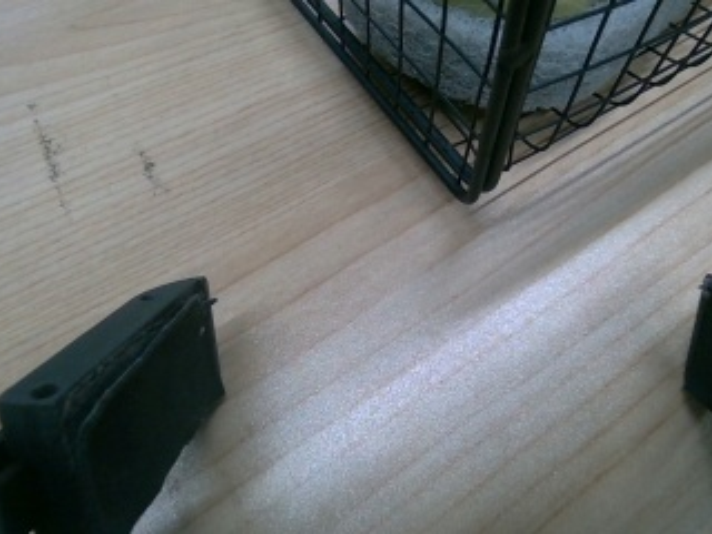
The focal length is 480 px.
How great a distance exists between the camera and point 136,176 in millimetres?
127

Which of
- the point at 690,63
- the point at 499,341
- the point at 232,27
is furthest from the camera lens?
the point at 232,27

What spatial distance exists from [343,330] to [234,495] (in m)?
0.037

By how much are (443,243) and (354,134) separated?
40 millimetres

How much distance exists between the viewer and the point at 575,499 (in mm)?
84

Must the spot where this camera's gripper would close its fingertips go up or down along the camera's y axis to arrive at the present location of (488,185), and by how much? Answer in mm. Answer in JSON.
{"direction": "up", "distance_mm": 25}

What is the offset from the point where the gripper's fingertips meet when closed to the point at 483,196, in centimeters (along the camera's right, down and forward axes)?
(1.1, -2.5, 0.4)

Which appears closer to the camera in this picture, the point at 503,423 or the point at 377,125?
the point at 503,423

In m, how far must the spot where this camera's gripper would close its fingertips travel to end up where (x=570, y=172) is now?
0.046

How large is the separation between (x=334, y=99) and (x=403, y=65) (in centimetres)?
2.2

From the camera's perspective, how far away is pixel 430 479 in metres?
0.089

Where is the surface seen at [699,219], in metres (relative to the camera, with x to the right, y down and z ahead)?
(0.082, -0.011, 0.107)

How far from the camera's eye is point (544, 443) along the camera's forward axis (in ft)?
0.293

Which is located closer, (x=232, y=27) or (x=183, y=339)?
(x=183, y=339)

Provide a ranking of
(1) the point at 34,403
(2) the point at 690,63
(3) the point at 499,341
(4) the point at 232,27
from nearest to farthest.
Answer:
(1) the point at 34,403, (3) the point at 499,341, (2) the point at 690,63, (4) the point at 232,27

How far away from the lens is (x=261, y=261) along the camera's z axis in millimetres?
113

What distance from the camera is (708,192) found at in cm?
11.0

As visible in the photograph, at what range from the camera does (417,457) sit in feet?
0.297

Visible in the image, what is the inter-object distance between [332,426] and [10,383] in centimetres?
6.6

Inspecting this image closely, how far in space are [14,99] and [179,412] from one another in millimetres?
118

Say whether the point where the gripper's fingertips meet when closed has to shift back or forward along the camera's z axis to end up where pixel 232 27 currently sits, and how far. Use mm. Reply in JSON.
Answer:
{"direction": "forward", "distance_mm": 38}

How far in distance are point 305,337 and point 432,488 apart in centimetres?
3.9

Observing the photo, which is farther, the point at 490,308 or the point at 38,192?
the point at 38,192

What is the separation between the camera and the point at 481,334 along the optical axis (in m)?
0.100

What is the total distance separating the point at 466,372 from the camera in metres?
0.097

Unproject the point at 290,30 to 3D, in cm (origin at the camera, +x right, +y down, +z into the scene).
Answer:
(-2.0, -7.2, 14.8)

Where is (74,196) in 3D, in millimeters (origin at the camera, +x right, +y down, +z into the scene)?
(-69, -17, 126)
